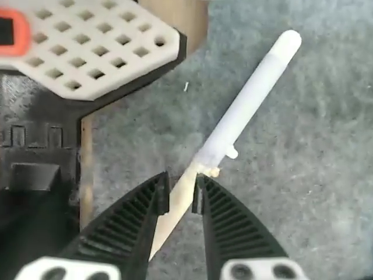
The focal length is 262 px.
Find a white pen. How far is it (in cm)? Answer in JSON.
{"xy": [251, 99], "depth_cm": 13.4}
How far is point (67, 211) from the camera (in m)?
0.129
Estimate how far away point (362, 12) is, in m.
0.138
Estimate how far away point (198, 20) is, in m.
0.131
